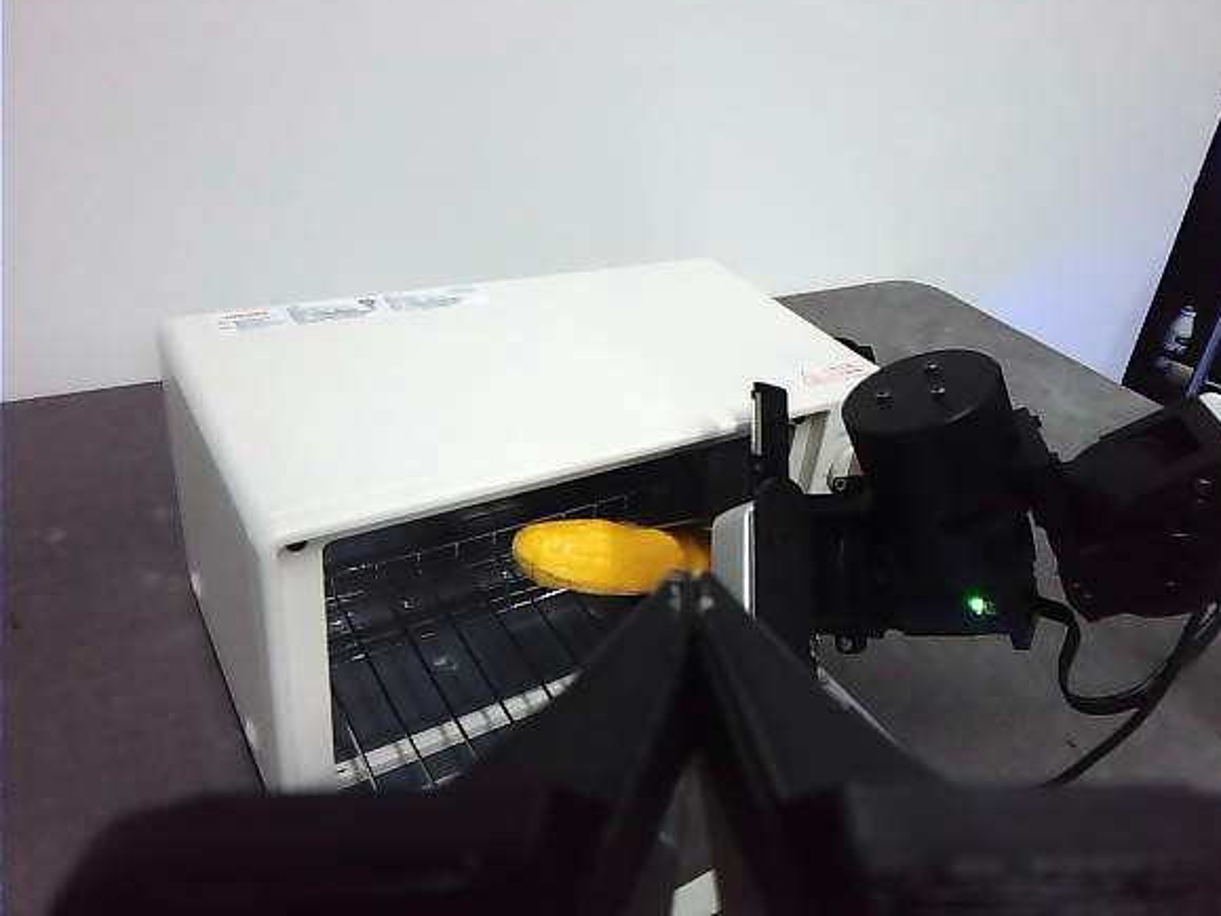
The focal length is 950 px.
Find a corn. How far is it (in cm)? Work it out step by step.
Location: (602, 556)
Edges: (611, 522), (611, 594)
Size in pixels = 594 - 522 = 72 px
Real size ≈ 3.5 cm
Distance from the camera = focal length · real size / size in pixels = 950 · 3.5 / 72 = 46.2 cm
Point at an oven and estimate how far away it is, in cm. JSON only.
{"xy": [509, 378], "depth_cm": 48.8}
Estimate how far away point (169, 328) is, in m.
0.474
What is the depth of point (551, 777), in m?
0.079
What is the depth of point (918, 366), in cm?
38.1
